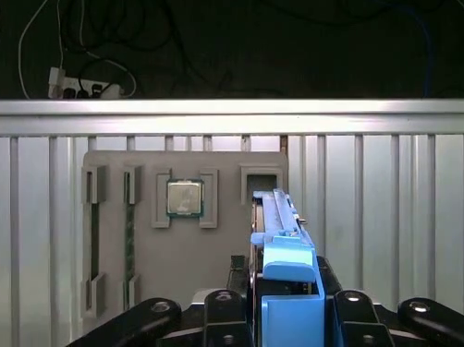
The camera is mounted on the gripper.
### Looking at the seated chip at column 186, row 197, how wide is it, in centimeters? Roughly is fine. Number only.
4

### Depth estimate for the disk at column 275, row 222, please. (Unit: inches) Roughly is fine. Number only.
7

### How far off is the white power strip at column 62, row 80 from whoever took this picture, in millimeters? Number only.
1169

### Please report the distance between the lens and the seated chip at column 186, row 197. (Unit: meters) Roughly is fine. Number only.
0.36

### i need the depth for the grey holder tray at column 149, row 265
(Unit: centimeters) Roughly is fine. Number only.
37

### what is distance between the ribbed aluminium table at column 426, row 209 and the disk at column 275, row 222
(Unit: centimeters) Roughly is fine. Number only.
28

